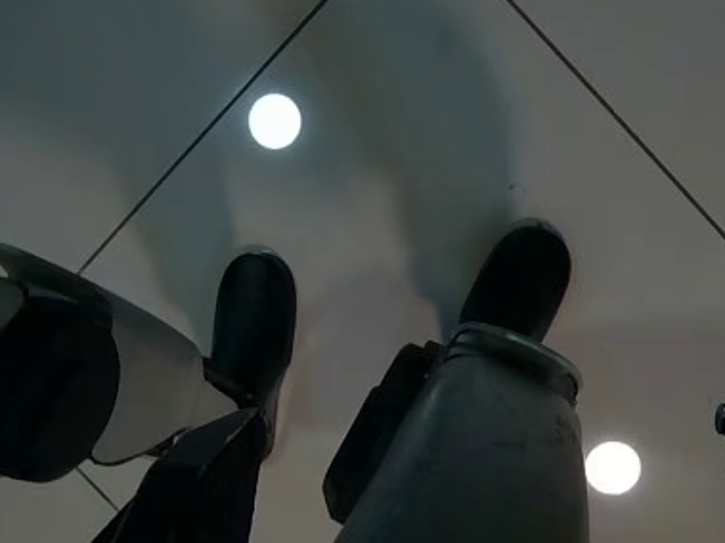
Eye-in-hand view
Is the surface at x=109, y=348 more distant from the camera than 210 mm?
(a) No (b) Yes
(b)
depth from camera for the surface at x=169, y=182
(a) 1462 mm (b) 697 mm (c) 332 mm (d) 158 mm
(b)
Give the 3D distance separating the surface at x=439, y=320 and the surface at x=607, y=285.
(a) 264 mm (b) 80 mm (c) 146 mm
(c)
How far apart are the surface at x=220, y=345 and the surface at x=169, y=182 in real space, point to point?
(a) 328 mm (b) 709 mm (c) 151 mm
(c)
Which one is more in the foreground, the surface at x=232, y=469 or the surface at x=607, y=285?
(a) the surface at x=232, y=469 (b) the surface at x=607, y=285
(a)
